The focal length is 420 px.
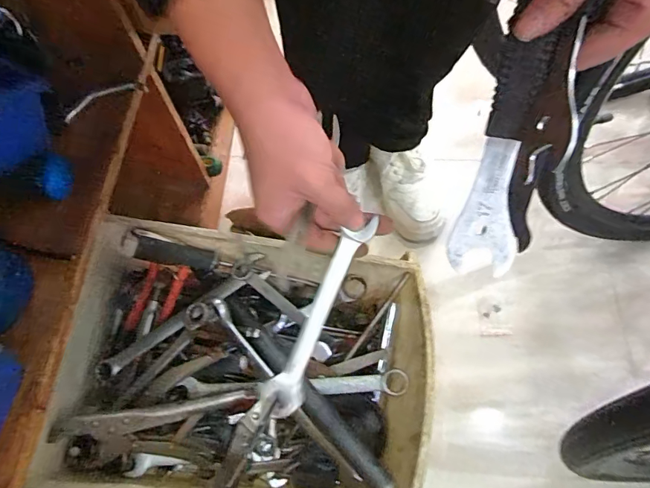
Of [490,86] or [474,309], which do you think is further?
[490,86]

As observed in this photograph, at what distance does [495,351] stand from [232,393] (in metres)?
0.428

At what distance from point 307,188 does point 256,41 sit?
9.3cm

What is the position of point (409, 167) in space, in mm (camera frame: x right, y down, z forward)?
(139, -127, 708)

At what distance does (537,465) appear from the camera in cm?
63.0

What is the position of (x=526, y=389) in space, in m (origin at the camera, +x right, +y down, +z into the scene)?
(0.313, 0.226, 0.664)

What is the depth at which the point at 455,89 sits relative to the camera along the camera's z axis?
0.879 m

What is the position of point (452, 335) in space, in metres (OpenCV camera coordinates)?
(0.205, 0.148, 0.686)

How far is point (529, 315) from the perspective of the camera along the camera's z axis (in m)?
0.681

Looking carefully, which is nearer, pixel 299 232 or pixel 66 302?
pixel 299 232

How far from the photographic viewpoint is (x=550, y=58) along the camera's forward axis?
267 millimetres

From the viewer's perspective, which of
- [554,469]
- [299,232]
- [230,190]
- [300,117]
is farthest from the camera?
[230,190]

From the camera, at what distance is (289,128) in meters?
0.272

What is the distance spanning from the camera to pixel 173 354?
1.614ft

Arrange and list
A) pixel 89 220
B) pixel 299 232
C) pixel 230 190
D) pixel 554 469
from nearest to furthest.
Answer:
pixel 299 232 < pixel 89 220 < pixel 554 469 < pixel 230 190

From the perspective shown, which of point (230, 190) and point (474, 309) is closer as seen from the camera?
point (474, 309)

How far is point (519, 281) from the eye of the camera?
66.6 centimetres

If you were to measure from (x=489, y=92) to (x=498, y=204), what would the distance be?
64.3 cm

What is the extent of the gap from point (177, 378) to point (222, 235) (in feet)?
0.560

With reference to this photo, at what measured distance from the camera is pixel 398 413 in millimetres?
526

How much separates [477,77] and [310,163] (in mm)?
715

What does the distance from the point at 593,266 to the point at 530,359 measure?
203 mm

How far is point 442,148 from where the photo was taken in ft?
2.921
